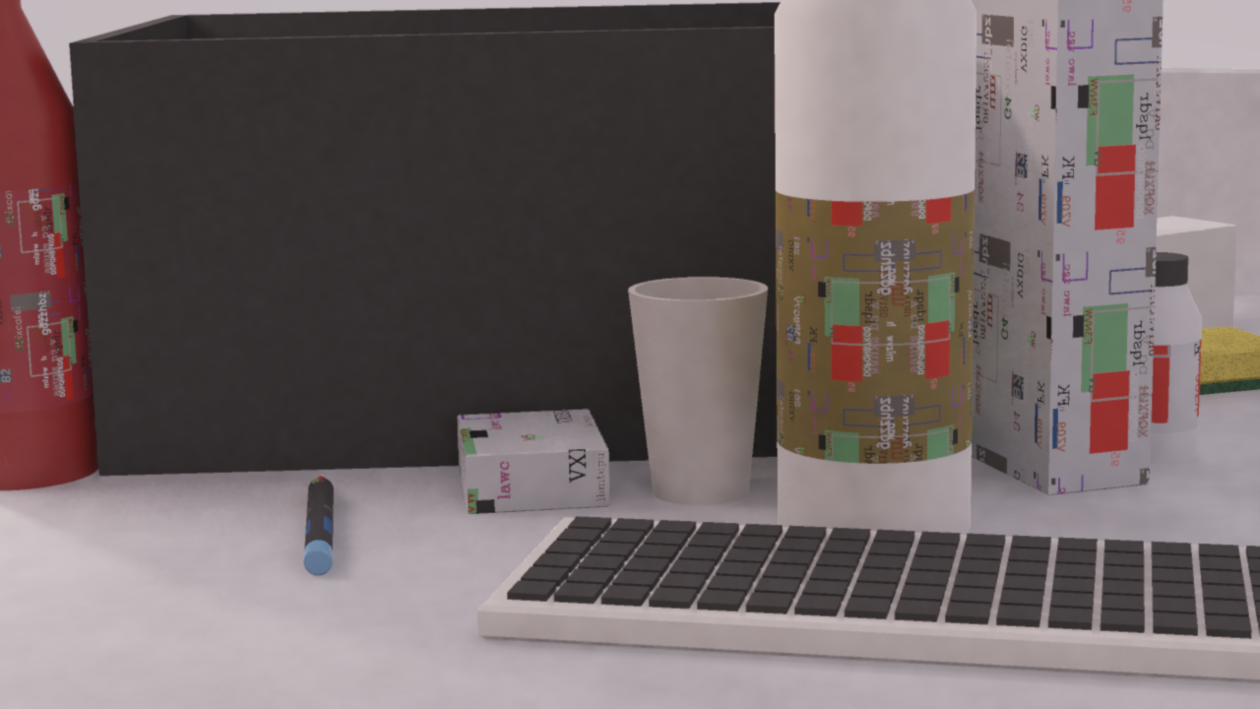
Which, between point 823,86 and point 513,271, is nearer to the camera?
point 823,86

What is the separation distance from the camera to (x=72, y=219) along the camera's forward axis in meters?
1.092

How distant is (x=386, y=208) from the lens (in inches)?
43.08

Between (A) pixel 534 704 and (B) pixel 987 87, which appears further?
(B) pixel 987 87

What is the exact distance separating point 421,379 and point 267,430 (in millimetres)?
84

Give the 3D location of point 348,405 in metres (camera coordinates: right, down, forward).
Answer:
(-0.144, 0.026, 1.114)

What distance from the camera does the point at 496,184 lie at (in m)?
1.094

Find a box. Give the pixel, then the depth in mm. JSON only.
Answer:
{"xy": [533, 461], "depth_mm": 1029}

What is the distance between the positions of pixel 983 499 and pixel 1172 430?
125 mm

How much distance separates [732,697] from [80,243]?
0.482m

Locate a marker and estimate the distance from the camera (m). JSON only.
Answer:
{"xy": [319, 527], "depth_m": 0.970}

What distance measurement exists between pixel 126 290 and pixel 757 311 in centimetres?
32.2

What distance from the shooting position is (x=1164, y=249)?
1379mm

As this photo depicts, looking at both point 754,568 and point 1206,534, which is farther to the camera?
point 1206,534

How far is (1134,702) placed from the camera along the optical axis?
2.533 feet

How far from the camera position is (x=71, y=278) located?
1093mm

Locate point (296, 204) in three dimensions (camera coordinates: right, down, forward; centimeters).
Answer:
(-16.7, -7.5, 109.2)

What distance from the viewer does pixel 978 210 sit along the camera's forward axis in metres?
1.088

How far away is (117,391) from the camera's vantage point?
3.634 ft
